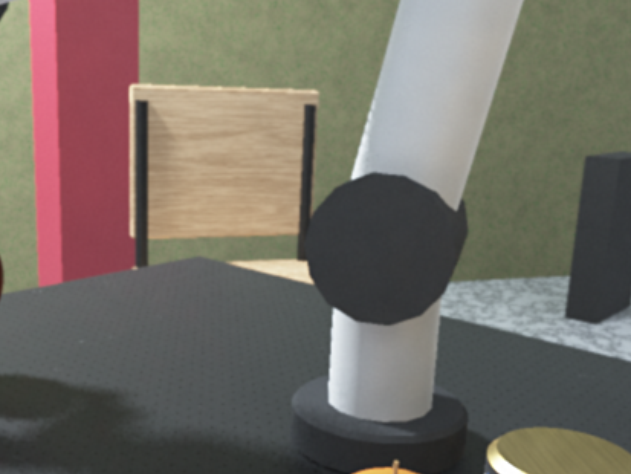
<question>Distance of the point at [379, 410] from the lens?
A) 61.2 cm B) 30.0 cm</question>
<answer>A</answer>
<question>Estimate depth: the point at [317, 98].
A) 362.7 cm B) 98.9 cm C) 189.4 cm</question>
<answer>C</answer>
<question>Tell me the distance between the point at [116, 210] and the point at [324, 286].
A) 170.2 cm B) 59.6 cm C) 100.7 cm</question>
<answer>A</answer>
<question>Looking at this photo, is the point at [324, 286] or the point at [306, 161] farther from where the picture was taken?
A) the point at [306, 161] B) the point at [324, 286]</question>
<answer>A</answer>
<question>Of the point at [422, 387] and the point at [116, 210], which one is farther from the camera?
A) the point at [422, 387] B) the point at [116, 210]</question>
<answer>B</answer>
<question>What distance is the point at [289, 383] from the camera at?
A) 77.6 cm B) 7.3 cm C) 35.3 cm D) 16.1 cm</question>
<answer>A</answer>
